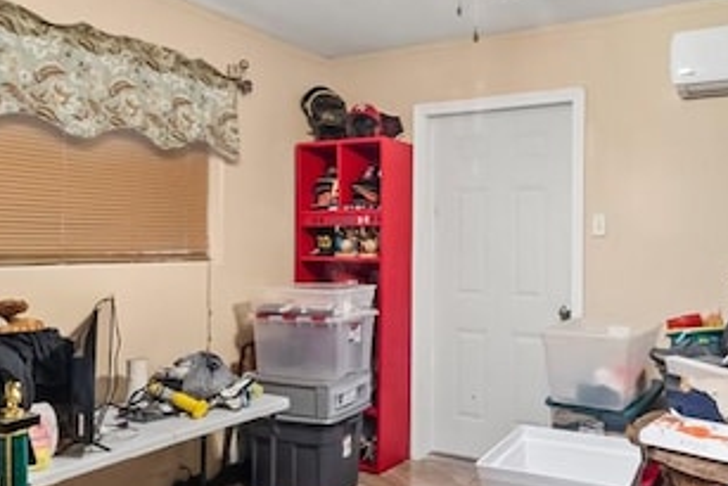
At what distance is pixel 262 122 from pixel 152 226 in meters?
0.89

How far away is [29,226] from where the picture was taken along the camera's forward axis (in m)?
2.77

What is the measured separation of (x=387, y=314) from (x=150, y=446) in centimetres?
147

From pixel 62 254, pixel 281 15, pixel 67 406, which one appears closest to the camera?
pixel 67 406

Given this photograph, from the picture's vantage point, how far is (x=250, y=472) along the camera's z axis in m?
3.48

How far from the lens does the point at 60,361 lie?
2.43m

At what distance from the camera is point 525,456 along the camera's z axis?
98.0 inches

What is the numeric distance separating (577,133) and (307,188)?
1632mm

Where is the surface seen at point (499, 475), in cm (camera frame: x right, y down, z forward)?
(48, 80, 215)

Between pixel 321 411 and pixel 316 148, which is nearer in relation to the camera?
pixel 321 411

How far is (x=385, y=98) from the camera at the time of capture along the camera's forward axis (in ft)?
12.7

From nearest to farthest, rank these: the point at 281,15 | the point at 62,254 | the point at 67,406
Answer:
1. the point at 67,406
2. the point at 62,254
3. the point at 281,15

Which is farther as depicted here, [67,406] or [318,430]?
[318,430]

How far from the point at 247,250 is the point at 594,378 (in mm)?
1972

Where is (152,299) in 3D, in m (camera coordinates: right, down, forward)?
(-0.94, 0.26, 3.19)

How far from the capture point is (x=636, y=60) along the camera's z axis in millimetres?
3000

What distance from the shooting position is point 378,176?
3.65m

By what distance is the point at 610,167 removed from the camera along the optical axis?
309 centimetres

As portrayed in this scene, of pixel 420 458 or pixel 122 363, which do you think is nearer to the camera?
pixel 122 363

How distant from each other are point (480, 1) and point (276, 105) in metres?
1.34

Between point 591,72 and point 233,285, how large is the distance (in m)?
2.21

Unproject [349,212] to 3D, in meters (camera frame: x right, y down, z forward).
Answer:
(-0.05, -0.18, 3.70)

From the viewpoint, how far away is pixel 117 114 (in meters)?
2.96
